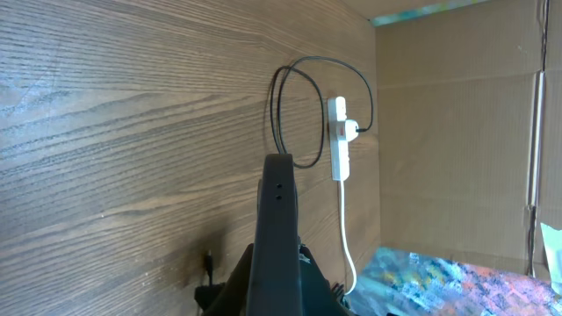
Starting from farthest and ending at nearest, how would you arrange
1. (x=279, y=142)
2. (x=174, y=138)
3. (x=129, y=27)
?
(x=279, y=142), (x=174, y=138), (x=129, y=27)

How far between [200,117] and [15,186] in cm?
20.3

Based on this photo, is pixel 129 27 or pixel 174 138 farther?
pixel 174 138

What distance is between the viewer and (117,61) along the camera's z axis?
0.295 m

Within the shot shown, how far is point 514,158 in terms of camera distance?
820 millimetres

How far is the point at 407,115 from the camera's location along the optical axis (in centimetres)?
97.2

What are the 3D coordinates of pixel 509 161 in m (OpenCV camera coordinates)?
(0.666, 0.008, 0.826)

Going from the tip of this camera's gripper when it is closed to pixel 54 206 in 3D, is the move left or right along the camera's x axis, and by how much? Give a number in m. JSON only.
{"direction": "left", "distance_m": 0.203}

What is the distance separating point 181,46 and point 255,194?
25.1 cm

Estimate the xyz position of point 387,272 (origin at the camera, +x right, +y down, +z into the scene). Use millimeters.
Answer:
(412, 445, 1106)

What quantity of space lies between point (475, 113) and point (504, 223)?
0.344 m

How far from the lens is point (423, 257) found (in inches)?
39.86

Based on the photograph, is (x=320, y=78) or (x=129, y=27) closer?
(x=129, y=27)

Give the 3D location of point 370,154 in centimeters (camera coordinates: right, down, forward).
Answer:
(29.8, -1.4, 96.3)

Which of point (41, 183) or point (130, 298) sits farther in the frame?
point (130, 298)

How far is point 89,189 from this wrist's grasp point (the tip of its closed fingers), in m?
0.259

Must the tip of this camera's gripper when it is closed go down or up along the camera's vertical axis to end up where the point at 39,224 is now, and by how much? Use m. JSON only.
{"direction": "down", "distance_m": 0.023}

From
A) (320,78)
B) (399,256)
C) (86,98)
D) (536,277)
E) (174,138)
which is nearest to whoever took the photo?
(86,98)

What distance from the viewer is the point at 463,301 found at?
0.958 meters

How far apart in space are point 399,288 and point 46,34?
122.9 cm

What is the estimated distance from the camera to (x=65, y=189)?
0.259m

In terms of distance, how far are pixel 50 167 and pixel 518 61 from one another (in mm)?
1053

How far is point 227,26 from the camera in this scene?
42.0 centimetres

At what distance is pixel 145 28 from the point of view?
12.50 inches

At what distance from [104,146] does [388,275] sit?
1115 millimetres

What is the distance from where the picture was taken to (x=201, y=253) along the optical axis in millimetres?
389

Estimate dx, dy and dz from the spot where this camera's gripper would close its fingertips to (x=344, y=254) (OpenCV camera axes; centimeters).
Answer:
(17.8, 23.6, 70.6)
